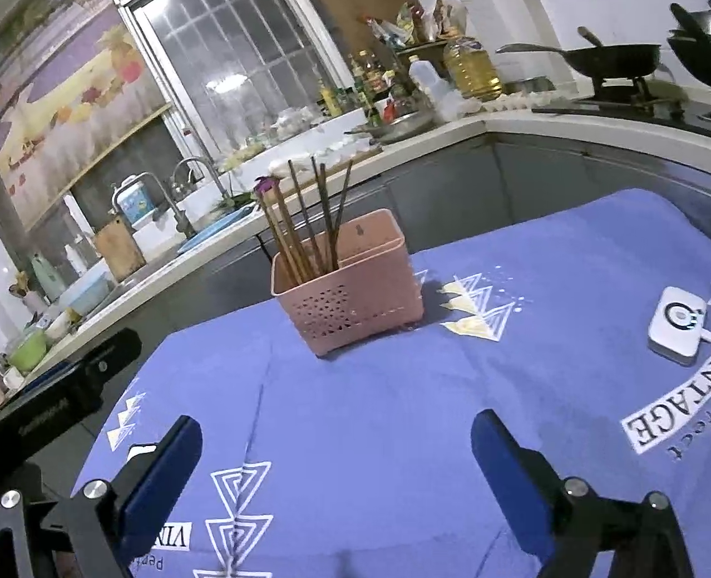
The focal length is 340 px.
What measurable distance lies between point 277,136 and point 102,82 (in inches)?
36.60

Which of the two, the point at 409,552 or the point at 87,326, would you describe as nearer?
the point at 409,552

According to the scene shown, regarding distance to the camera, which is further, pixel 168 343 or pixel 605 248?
pixel 168 343

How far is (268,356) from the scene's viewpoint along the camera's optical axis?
482 millimetres

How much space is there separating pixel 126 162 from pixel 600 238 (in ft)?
5.688

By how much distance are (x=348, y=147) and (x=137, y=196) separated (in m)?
0.951

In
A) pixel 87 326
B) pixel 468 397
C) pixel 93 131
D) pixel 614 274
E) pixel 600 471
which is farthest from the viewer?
pixel 93 131

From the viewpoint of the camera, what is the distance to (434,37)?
1060 mm

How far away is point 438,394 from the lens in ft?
1.028

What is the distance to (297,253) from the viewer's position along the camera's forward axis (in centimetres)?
44.6

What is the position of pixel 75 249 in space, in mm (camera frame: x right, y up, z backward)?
(-1394, 242, -1289)

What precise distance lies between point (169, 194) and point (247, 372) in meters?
1.120

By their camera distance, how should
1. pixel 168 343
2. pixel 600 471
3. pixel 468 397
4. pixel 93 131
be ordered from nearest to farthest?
1. pixel 600 471
2. pixel 468 397
3. pixel 168 343
4. pixel 93 131

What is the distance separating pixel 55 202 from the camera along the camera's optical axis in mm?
1170

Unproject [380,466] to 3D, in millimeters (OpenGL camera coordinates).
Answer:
(24, -155, -271)

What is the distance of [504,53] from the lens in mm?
1008

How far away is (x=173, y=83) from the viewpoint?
3.894 feet

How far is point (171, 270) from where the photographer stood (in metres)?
0.886

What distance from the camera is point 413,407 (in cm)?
31.2

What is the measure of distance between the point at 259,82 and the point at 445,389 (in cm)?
160.4

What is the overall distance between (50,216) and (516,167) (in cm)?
202.4

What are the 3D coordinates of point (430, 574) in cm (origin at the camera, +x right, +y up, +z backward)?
(5.8, -20.0, -17.6)

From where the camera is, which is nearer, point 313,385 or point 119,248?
point 313,385
